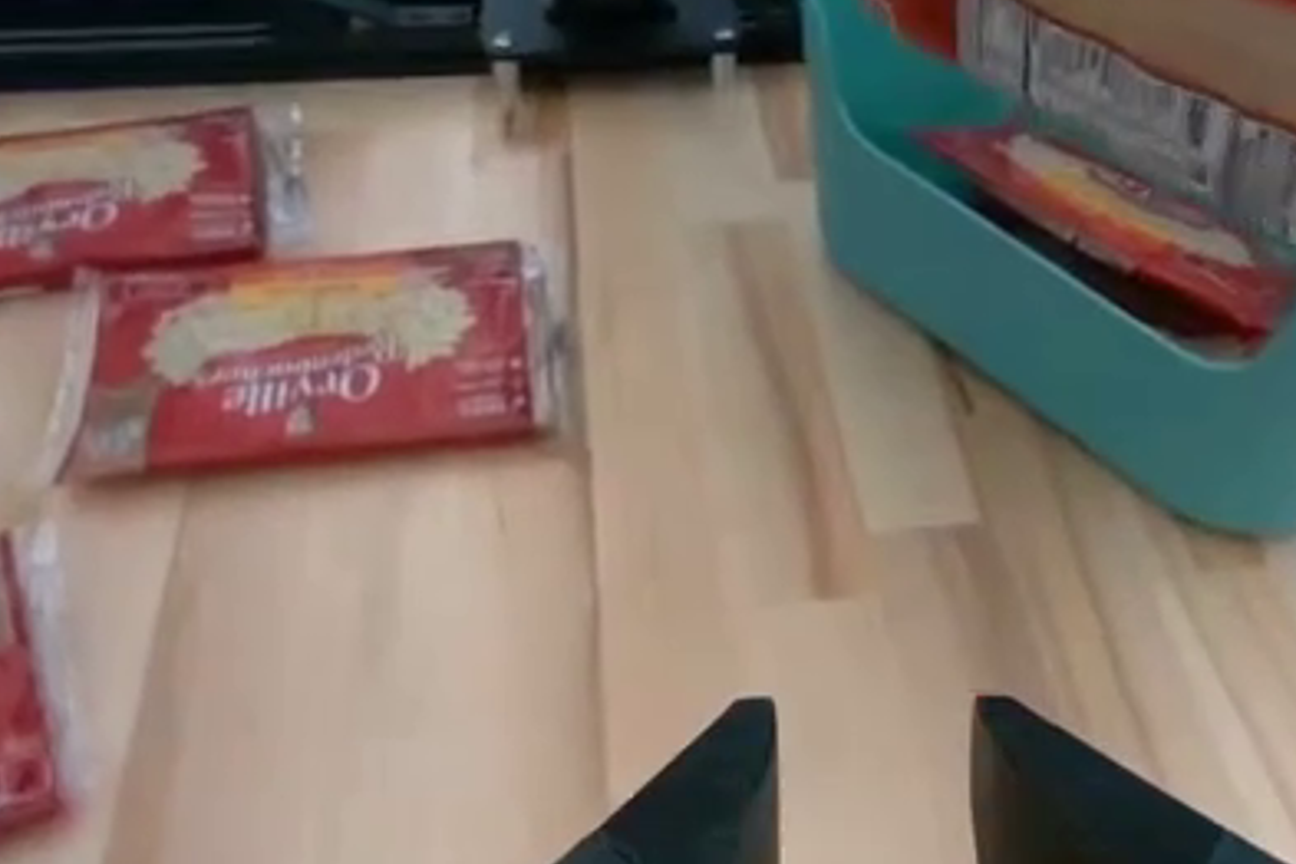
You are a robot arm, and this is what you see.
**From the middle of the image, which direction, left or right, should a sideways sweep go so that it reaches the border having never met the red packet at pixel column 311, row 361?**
right

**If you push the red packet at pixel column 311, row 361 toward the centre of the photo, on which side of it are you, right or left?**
left

